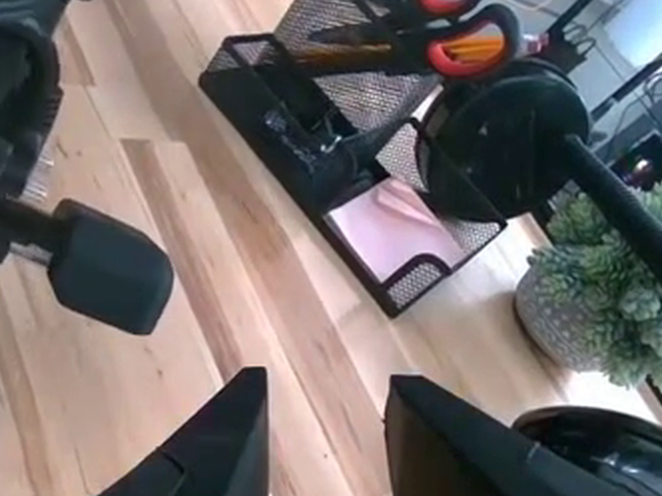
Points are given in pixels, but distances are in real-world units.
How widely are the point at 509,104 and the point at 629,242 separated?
12.2cm

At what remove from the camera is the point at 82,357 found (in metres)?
0.26

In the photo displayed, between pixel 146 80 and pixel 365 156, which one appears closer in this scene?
pixel 146 80

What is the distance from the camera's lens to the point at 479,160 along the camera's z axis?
1.549ft

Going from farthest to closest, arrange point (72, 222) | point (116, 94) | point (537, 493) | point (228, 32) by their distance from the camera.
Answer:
point (228, 32)
point (116, 94)
point (72, 222)
point (537, 493)

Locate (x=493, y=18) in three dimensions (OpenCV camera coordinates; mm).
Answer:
(90, -129, 378)

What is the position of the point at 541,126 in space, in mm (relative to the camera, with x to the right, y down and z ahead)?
(146, -85, 470)

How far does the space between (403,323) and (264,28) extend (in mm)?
269

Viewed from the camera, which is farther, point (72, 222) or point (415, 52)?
point (415, 52)

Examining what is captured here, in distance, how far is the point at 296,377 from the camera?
12.76 inches

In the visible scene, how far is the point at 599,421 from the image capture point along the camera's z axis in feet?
1.08

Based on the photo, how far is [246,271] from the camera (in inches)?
13.65

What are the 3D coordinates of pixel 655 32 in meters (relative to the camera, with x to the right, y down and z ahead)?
(1.548, -1.033, 3.287)

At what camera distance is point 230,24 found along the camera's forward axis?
19.34 inches

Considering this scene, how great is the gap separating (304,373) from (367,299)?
84 mm

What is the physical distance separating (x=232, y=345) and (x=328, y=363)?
0.192 ft

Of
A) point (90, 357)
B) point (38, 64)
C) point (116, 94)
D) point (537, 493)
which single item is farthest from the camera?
point (116, 94)

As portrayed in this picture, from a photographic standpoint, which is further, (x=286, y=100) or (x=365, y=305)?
(x=286, y=100)

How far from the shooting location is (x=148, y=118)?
0.37 meters

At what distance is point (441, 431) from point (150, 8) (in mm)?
429

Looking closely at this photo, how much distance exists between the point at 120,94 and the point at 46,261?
0.20m

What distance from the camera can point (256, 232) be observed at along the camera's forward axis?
37.0 centimetres

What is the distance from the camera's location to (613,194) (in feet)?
1.39
